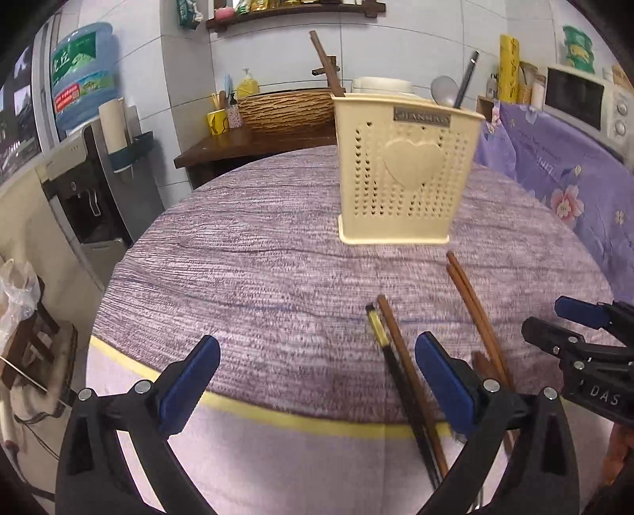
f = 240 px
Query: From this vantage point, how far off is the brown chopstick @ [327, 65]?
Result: about 17.9 cm
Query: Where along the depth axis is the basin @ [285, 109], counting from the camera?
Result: about 60.3 cm
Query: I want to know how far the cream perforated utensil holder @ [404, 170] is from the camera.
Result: about 20.0 cm
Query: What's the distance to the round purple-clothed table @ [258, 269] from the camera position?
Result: about 24.2 cm
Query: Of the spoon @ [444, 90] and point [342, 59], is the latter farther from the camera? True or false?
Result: true
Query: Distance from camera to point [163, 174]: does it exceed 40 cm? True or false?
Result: true
